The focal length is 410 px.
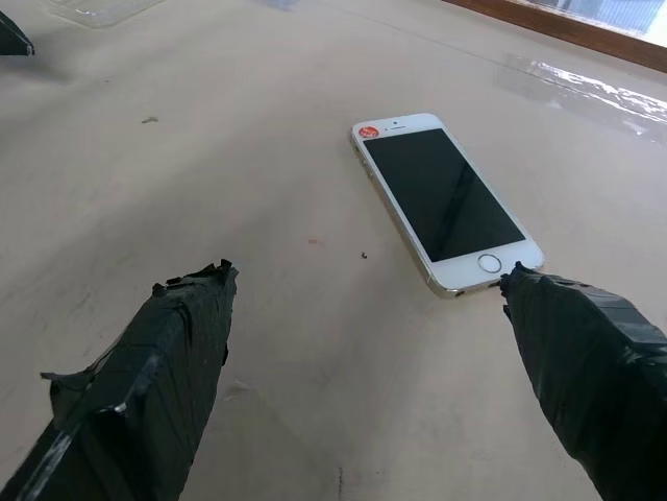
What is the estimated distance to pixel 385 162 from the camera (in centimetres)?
20.9

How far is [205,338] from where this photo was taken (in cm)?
8.2

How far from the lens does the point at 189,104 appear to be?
9.23 inches

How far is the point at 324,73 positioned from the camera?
0.874ft

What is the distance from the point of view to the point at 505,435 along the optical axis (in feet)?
0.41

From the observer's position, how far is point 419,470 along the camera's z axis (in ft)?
0.39

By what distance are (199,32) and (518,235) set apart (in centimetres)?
25.2

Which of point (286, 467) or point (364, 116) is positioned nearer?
point (286, 467)

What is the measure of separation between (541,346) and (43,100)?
272mm

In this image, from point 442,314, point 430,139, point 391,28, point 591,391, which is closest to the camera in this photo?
point 591,391

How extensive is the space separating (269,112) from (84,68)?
12.3cm

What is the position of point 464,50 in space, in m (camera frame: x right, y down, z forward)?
(0.100, -0.147, 0.301)

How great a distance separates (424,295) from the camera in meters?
0.16

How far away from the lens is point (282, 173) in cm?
20.4

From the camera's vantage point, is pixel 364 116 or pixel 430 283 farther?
pixel 364 116

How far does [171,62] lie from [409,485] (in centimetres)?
26.7

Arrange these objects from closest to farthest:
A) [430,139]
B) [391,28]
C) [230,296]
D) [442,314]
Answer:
[230,296], [442,314], [430,139], [391,28]

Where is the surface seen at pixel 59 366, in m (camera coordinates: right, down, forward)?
(-0.089, 0.039, 0.135)

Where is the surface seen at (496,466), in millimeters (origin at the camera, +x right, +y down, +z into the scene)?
(49, 63, 119)

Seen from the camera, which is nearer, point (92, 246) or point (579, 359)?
point (579, 359)

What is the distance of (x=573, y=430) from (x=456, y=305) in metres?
0.09

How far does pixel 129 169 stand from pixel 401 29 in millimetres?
232

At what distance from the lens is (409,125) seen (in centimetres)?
23.2
